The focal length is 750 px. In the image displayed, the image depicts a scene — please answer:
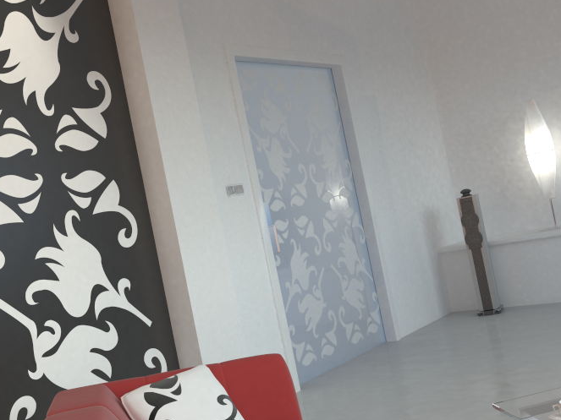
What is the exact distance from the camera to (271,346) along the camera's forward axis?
207 inches

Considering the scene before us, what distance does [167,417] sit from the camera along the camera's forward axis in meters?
2.73

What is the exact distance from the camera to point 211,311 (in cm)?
458

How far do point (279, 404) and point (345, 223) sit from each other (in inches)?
138

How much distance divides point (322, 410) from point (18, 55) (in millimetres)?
2770

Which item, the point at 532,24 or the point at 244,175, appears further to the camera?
the point at 532,24

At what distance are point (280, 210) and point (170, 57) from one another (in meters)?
1.59

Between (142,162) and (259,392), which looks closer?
(259,392)

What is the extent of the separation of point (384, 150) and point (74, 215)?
356cm

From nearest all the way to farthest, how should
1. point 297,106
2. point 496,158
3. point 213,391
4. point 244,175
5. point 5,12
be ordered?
point 213,391 → point 5,12 → point 244,175 → point 297,106 → point 496,158

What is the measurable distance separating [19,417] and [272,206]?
2535mm

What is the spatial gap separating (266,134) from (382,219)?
1.55 m

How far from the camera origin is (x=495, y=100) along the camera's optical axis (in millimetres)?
7594

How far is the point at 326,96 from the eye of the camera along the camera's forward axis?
6.51 m

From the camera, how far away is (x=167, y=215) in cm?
450

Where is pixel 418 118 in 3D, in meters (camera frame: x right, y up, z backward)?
(1.40, 0.93, -7.61)

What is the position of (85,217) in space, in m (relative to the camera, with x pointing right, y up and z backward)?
(-1.09, -0.04, -4.21)

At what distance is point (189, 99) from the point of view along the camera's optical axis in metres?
4.73

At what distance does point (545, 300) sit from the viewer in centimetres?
690

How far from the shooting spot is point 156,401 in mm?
2761

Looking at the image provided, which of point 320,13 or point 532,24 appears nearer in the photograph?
point 320,13

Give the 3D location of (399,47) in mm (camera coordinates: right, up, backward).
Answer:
(1205, 1641, -7550)

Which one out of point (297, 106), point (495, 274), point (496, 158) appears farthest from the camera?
point (496, 158)
